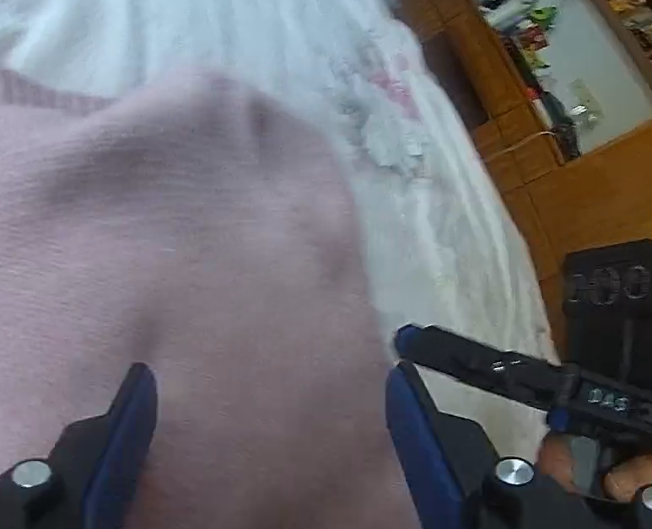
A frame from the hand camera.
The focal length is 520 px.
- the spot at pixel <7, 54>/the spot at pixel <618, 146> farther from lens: The spot at pixel <618, 146>.
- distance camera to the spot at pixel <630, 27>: 2.02 metres.
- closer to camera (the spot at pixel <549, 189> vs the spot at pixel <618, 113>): The spot at pixel <549, 189>.
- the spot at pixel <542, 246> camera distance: 1.82 metres.
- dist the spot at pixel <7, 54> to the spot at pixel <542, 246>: 1.90 metres.
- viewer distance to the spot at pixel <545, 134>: 1.85 metres.
